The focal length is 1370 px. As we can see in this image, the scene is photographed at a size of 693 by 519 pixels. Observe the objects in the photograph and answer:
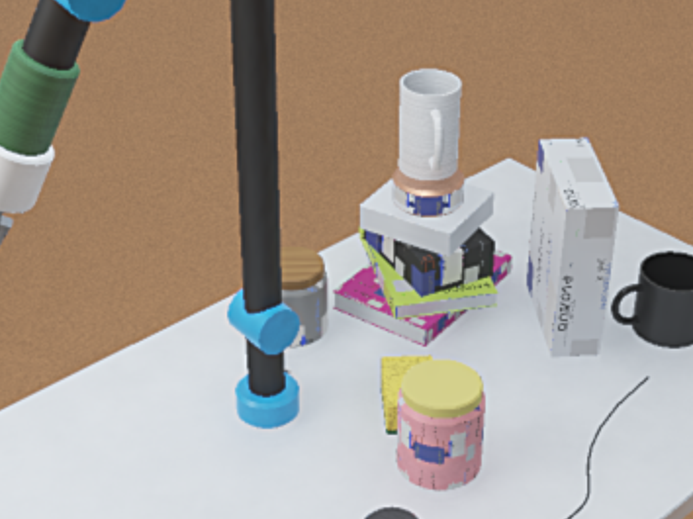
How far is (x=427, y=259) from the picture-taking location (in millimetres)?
1596

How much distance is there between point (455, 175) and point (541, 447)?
0.35 meters

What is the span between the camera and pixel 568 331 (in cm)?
157.4

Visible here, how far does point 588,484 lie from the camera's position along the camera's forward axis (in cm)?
140.3

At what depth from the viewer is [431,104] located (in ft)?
5.12

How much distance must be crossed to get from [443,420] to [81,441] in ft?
1.31

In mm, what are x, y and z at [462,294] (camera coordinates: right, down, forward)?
(138, 41, 1624)

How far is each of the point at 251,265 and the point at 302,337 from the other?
230 mm

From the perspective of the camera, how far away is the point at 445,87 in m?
1.61

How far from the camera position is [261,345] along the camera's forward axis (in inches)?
55.91

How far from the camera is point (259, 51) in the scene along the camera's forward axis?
126.8 centimetres

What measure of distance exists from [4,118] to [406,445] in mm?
526

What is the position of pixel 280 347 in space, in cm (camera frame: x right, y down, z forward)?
(-6.8, 9.2, 144.0)

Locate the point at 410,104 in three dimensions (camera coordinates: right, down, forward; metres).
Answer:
(0.072, -0.174, 1.572)

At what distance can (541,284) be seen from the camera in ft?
5.35

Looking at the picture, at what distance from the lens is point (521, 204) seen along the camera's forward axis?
1886 millimetres
